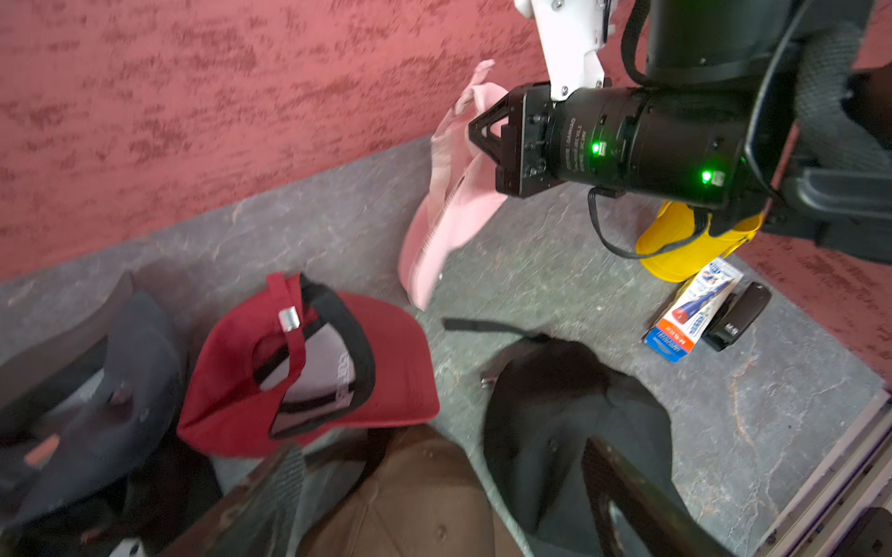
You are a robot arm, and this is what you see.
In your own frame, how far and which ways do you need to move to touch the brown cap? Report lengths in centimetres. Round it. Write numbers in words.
left by two centimetres / down by sixteen centimetres / forward by seven centimetres
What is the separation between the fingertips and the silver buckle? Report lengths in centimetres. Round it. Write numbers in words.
thirty-one centimetres
